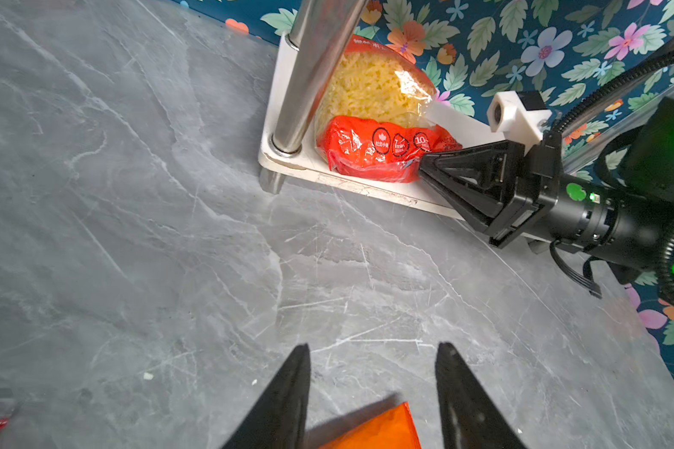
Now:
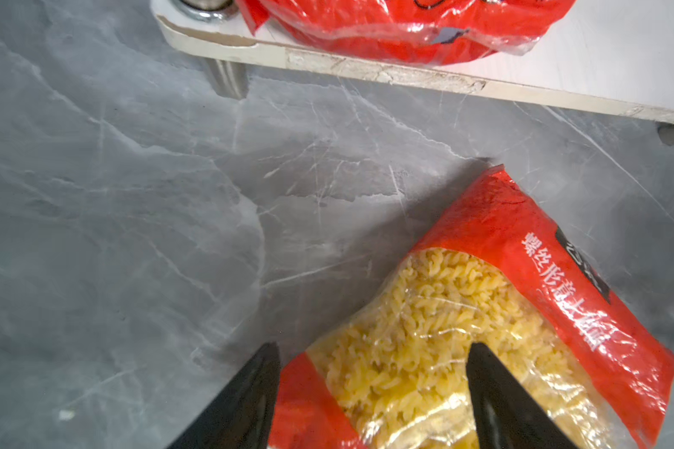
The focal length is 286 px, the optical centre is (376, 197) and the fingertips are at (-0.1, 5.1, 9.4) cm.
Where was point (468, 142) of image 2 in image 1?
[409, 236]
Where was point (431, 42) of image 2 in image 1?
[402, 168]
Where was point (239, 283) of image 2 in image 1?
[265, 305]
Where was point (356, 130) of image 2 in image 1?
[341, 220]
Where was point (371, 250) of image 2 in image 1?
[347, 295]
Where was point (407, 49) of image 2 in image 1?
[392, 173]
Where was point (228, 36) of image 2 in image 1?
[293, 165]
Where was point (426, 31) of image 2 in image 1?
[400, 164]
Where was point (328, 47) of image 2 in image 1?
[359, 175]
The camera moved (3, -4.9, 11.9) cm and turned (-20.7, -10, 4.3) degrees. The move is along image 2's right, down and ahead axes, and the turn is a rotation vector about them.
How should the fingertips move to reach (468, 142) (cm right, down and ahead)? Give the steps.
Same point in image 1: (409, 236)
Lens distortion: small, but non-square pixels can throw off triangulation
Depth by eye ≈ 24.0 cm
Right of the camera ≈ 7.7 cm
Down from the camera ≈ -4.3 cm
Offset = (right, down, depth) − fingertips = (7.7, -4.3, 24.0) − (-0.1, 5.1, 9.4) = (7.8, -9.4, 14.6) cm
Between the fingers? no
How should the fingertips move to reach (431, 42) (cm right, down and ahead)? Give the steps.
Same point in image 1: (402, 168)
Lens distortion: small, but non-square pixels can throw off triangulation
Depth by eye ≈ 12.4 cm
Right of the camera ≈ 2.4 cm
Down from the camera ≈ -6.3 cm
Offset = (right, down, depth) − fingertips = (2.4, -6.3, 12.4) − (-0.1, 5.1, 9.4) = (2.5, -11.4, 3.0) cm
Between the fingers? no
